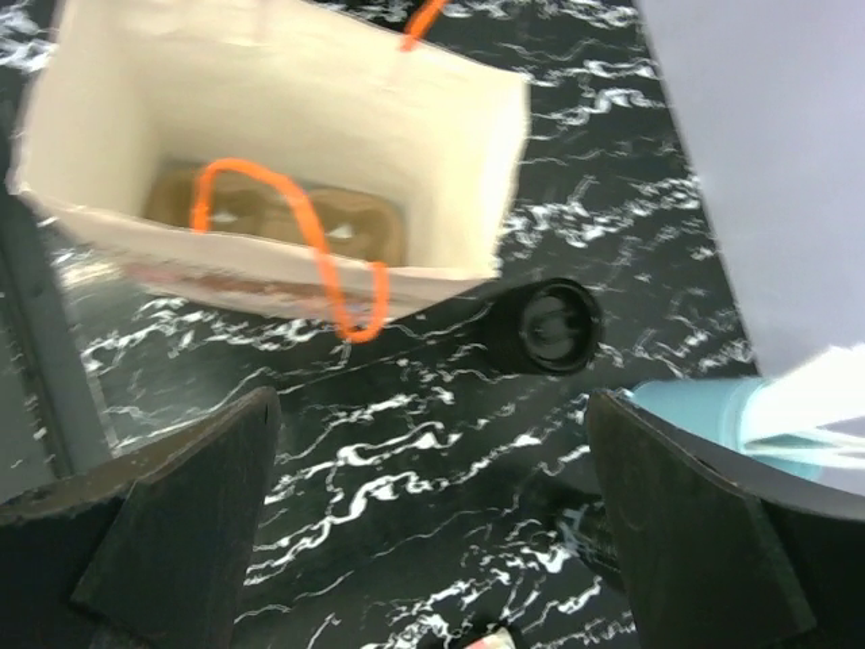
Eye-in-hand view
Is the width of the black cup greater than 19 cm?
nope
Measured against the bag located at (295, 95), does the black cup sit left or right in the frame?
right
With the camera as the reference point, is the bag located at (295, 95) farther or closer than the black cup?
closer
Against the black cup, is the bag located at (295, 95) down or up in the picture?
up
